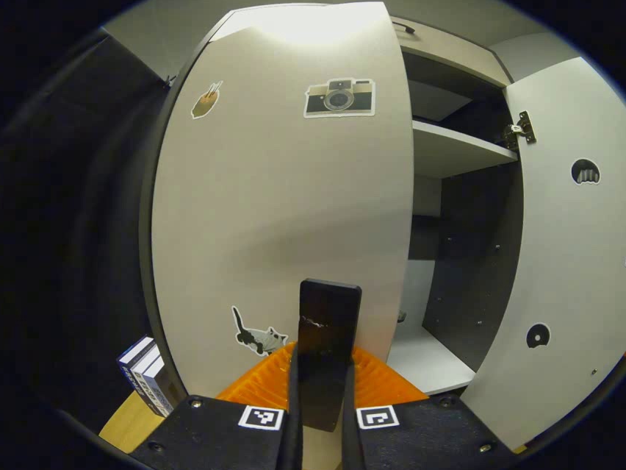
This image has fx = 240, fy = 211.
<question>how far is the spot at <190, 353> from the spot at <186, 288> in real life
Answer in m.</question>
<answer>0.070 meters</answer>
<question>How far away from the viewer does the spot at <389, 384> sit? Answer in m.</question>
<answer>0.091 meters</answer>
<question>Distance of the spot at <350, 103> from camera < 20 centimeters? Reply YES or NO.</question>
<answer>YES</answer>
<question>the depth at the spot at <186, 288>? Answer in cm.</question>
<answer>15.2 centimeters</answer>
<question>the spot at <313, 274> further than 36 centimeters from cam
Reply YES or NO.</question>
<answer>NO</answer>
